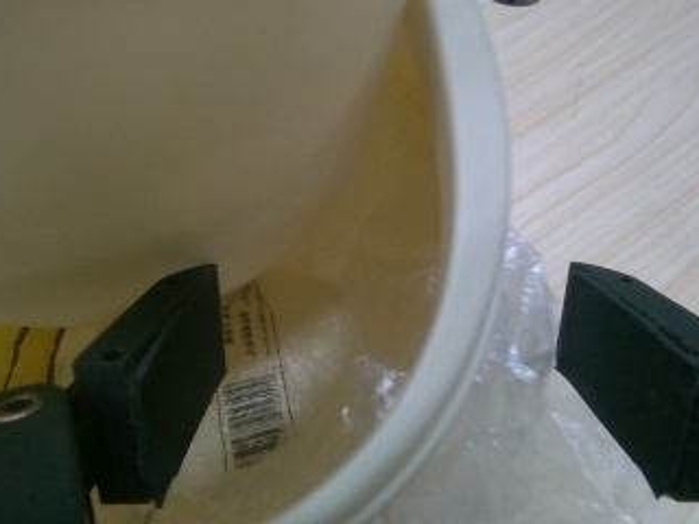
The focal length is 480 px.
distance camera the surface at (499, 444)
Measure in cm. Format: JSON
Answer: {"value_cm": 19.3}
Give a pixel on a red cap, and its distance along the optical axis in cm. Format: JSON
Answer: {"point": null, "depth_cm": null}
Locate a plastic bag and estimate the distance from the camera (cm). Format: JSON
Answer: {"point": [525, 328], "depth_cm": 21.8}
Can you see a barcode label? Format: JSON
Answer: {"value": true}
